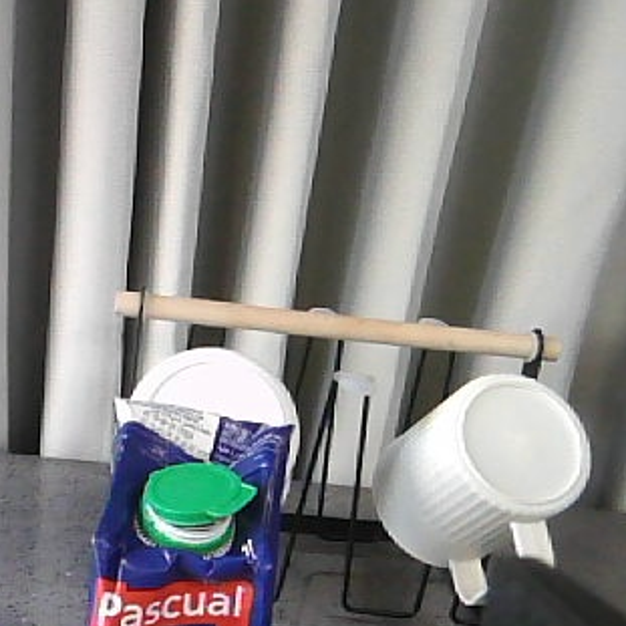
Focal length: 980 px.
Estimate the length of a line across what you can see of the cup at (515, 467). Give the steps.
Actual size ≈ 11.5 cm
Edges: (408, 552), (577, 419)
Size in the image = sqrt((577 - 408)^2 + (552 - 419)^2) = 215 px
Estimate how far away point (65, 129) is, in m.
0.641
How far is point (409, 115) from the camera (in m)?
0.638
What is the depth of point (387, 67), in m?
0.639
